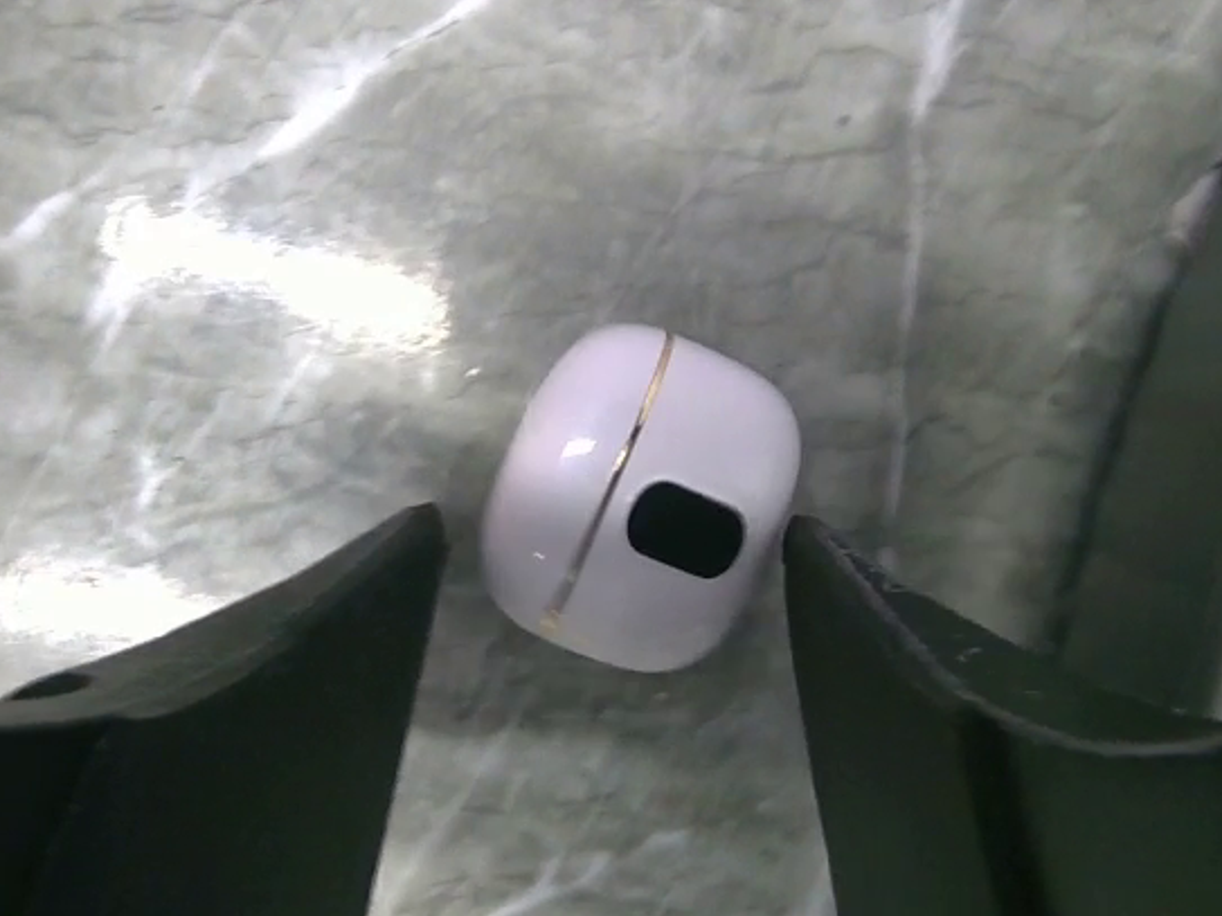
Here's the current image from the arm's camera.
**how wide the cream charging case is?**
Around 43 millimetres

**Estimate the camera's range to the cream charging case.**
Around 128 millimetres

